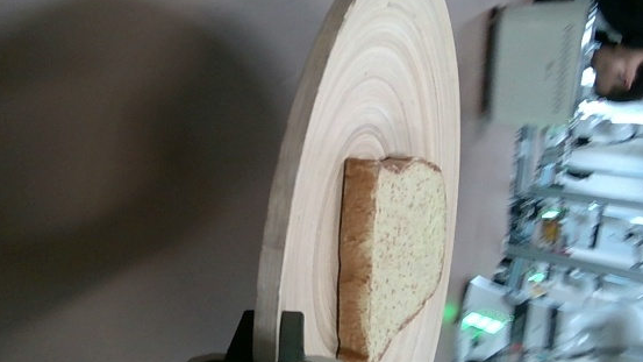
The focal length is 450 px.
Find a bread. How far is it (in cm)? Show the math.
Pixel: (393, 248)
Opposite edges: (389, 345), (394, 157)
Apparent size = sqrt((394 - 389)^2 + (345 - 157)^2) = 188 px
Actual size: about 10.5 cm
Distance = focal length * actual size / apparent size = 450 * 10.5 / 188 = 25.1 cm
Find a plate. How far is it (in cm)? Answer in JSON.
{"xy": [370, 98], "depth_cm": 22.6}
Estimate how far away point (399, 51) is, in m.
0.234
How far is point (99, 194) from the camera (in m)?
0.214
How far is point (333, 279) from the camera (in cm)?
22.9
